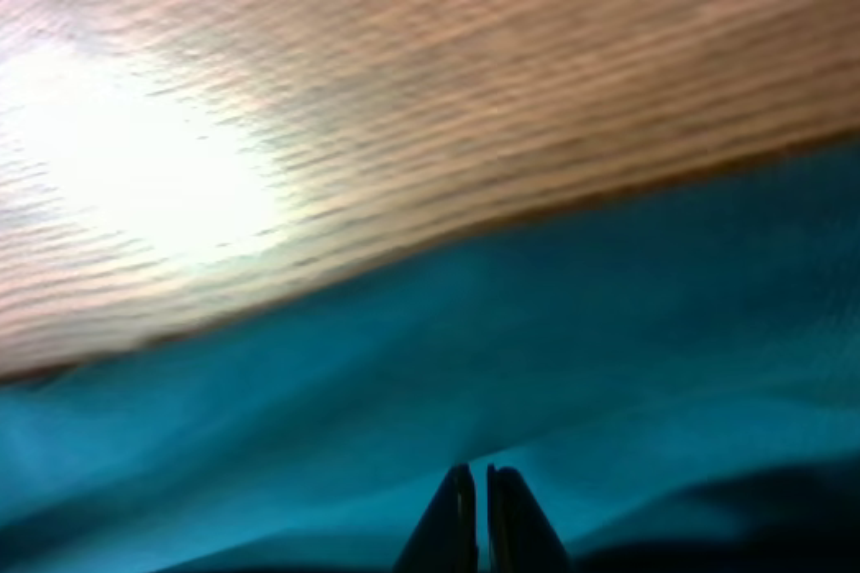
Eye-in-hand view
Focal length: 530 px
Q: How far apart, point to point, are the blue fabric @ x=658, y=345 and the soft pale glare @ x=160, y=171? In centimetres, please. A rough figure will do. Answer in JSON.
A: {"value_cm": 11}
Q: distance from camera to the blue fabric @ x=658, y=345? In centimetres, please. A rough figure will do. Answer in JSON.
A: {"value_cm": 11}
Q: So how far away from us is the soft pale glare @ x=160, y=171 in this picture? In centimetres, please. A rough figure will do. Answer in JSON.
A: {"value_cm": 12}
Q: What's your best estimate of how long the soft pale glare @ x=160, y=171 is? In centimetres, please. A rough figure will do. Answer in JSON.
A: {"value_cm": 6}
